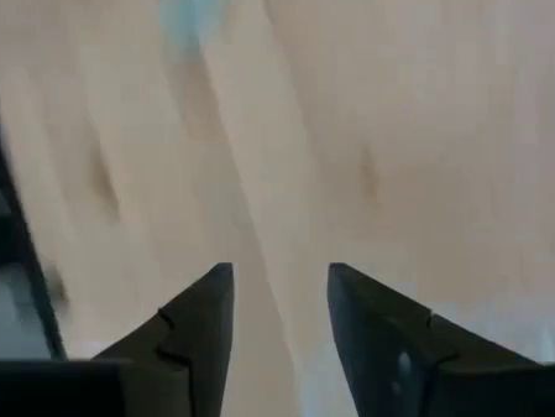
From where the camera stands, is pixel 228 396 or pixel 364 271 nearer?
pixel 364 271

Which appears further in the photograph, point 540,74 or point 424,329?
point 540,74

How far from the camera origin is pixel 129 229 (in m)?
0.28

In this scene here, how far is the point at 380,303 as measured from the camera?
0.265 feet

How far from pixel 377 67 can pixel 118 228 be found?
0.653 feet

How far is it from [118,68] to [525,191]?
10.11 inches

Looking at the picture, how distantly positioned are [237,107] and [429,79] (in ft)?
0.35

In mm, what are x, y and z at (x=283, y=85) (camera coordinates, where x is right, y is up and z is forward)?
(3, 72, 235)

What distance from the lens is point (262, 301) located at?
9.67 inches

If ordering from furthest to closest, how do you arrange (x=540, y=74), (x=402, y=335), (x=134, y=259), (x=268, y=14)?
(x=134, y=259) → (x=268, y=14) → (x=540, y=74) → (x=402, y=335)

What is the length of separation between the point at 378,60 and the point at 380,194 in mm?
72

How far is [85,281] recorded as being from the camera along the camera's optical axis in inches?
11.39

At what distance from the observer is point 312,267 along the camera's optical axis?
0.771 ft

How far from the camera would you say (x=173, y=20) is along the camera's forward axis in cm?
25.5

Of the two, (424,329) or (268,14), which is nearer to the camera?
(424,329)

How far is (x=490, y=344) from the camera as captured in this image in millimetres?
66

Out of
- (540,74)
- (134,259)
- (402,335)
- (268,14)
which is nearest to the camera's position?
(402,335)

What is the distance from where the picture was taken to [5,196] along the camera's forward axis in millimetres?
313

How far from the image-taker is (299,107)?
0.23m

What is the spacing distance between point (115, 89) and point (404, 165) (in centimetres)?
19.9

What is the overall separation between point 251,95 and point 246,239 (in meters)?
0.09

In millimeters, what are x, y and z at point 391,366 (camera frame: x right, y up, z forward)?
(20, -28, 73)

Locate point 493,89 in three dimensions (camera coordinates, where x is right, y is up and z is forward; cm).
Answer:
(10.4, 5.7, 20.3)
